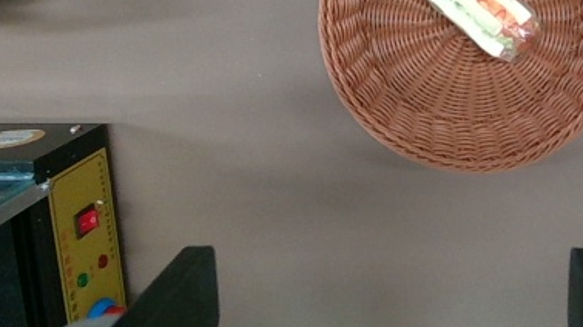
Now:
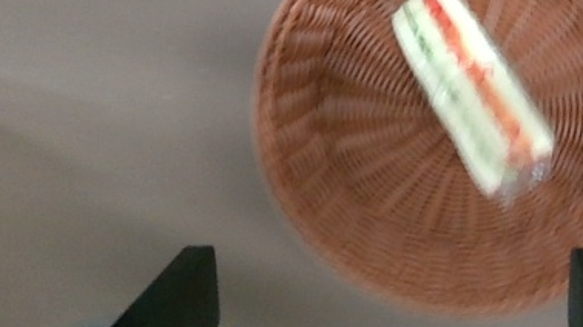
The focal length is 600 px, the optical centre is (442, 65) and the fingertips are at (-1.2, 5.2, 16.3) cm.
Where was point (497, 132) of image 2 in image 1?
[492, 15]
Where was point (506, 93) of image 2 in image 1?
out of view
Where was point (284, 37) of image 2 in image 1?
[331, 3]
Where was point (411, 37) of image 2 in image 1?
out of view
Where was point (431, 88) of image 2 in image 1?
[440, 3]
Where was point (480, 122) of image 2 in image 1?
[479, 13]
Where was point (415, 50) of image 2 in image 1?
out of view
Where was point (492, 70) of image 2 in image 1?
out of view
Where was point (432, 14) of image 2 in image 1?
out of view
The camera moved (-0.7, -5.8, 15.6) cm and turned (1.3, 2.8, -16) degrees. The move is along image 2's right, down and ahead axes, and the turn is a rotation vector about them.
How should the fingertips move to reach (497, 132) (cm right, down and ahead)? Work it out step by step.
In image 1: (492, 15)
Lens distortion: small
Without the rotation = (492, 15) rotated by (-1.3, -2.8, 16) degrees = (473, 40)
Shift in y = 40 − 132 = -92 px
Pixels from centre = 40 − 65 = -25 px
Depth = (focal length × move down − pixels from centre × move ahead) / shift = (600 × (-5.8) − (-25) × 15.6) / (-92) = (-3480 − (-390)) / (-92) = -3090 / (-92) = 33.6 cm
Right of the camera = (x − centre x) × depth / focal length = (497 − 442) × 33.6 / 600 = 3.1 cm
Down from the camera = (y − centre y) × depth / focal length = (132 − 65) × 33.6 / 600 = 3.8 cm
Offset = (right, down, depth) − fingertips = (3.1, 3.8, 33.6) − (-1.2, 5.2, 16.3) = (4.3, -1.4, 17.3) cm
Would the fingertips close on that exact spot? no
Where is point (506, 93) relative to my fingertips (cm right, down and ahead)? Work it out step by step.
In image 1: out of view, so can't triangulate
Depth by eye ≈ 35.0 cm
Right of the camera = (x − centre x) × depth / focal length = (506 − 442) × 35.0 / 600 = 3.7 cm
Down from the camera = (y − centre y) × depth / focal length = (93 − 65) × 35.0 / 600 = 1.6 cm
Offset = (right, down, depth) − fingertips = (3.7, 1.6, 35.0) − (-1.2, 5.2, 16.3) = (4.9, -3.6, 18.7) cm
Would the fingertips close on that exact spot? no
